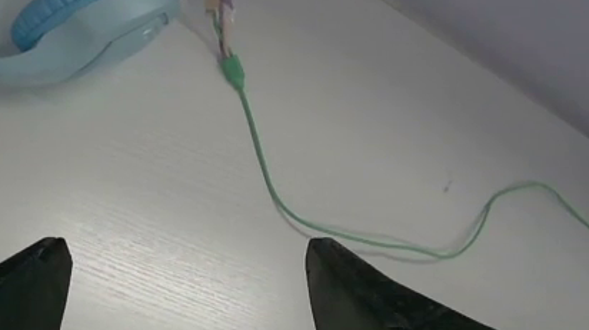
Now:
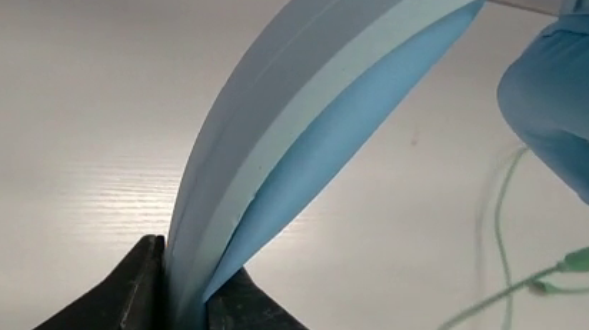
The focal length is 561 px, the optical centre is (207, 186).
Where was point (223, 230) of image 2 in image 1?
moved
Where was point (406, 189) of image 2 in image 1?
[437, 230]
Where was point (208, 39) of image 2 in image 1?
[287, 28]
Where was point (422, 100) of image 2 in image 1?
[463, 157]
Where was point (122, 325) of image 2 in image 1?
on the gripper
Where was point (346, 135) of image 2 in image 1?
moved
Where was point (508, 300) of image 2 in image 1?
out of view
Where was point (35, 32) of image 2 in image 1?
out of view
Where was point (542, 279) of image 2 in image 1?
out of view
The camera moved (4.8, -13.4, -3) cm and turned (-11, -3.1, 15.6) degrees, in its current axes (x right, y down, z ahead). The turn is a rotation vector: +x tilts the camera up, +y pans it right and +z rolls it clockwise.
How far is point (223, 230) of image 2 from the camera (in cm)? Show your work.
In image 1: it moved, so can't triangulate
Estimated depth: about 10.2 cm
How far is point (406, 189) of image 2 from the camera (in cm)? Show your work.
In image 1: (437, 230)
Lens distortion: small
Corrected for the turn = (437, 230) rotated by (11, 3.1, -15.6) degrees = (465, 53)
Shift in y = 53 - 189 = -136 px
Pixels from centre = 53 - 186 = -133 px
Depth = (focal length * move down - pixels from centre * move ahead) / shift = (561 * (-13.4) - (-133) * (-3)) / (-136) = (-7517.4 - 399) / (-136) = -7916.4 / (-136) = 58.2 cm
